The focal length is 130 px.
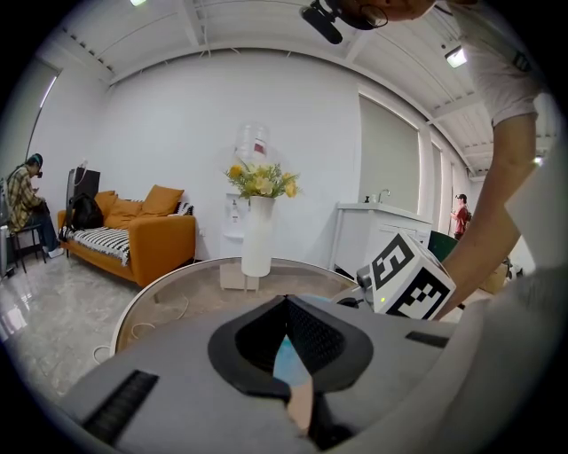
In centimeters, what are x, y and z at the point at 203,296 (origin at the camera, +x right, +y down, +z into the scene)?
(-20.4, 17.5, 28.5)

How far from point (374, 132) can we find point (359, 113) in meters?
0.364

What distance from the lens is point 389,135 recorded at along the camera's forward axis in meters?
1.448

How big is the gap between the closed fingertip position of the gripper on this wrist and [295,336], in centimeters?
3.9

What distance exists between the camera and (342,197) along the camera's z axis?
133.2 cm

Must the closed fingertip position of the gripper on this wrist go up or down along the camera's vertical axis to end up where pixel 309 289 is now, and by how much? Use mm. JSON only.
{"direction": "down", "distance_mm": 139}

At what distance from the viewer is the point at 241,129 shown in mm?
887

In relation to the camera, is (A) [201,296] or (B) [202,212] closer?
(A) [201,296]

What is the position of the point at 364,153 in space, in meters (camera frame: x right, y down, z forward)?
(0.988, -0.916, 1.413)

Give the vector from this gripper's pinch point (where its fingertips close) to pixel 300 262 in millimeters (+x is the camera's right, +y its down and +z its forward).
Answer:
(57, 100, 450)

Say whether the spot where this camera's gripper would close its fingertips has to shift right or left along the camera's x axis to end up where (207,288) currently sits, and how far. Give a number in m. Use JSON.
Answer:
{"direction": "left", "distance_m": 0.219}

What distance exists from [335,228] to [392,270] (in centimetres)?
130.4

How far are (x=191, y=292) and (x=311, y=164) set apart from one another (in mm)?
1347

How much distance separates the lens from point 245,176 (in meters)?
0.352

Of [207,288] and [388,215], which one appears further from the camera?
[388,215]

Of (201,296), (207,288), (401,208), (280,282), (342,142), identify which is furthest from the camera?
(401,208)

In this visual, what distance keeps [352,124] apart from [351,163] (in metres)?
0.514

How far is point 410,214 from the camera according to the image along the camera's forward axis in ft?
2.974

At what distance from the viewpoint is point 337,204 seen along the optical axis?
1.334 metres

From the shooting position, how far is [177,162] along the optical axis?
107.3 centimetres

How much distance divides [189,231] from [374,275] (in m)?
1.350

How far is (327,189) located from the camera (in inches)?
51.27

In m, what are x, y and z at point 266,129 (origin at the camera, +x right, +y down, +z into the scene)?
(-0.151, -0.806, 0.954)

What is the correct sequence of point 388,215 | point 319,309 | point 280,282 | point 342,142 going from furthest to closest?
point 342,142 → point 388,215 → point 280,282 → point 319,309

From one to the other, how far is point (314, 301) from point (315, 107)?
1.783 meters

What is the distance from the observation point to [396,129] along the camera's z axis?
145.9 cm
